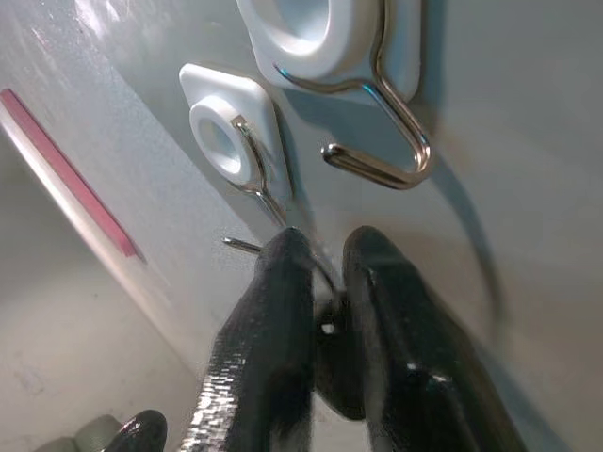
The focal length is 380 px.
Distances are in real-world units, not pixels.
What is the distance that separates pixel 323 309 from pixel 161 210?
25.5 centimetres

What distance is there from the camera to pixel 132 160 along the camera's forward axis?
28.9 cm

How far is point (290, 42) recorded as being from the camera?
0.240ft

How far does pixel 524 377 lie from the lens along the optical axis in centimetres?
9.4

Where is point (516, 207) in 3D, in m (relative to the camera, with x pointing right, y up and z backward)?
(0.039, 0.002, -0.068)

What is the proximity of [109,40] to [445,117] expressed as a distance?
170 millimetres

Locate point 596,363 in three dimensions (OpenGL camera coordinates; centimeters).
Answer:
(5.9, -2.9, -7.5)

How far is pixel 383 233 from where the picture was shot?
9.9 cm

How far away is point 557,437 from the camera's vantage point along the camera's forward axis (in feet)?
0.327

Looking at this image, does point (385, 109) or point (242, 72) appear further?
point (242, 72)

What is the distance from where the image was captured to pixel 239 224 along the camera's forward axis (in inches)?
7.54

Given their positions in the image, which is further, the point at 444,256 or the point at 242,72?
the point at 242,72

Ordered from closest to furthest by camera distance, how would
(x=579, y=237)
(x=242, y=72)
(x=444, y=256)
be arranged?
(x=579, y=237) < (x=444, y=256) < (x=242, y=72)

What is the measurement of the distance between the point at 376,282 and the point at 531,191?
0.032 metres

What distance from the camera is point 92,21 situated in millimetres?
179

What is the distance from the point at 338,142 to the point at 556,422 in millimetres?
89

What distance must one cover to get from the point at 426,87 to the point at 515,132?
0.054ft

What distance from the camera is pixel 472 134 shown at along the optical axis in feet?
0.217

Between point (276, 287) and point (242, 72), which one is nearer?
point (276, 287)

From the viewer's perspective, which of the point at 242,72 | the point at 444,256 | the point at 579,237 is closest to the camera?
the point at 579,237

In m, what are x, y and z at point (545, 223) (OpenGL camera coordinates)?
(0.042, -0.001, -0.066)

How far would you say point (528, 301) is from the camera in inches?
3.12

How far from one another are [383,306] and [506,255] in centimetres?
2.7
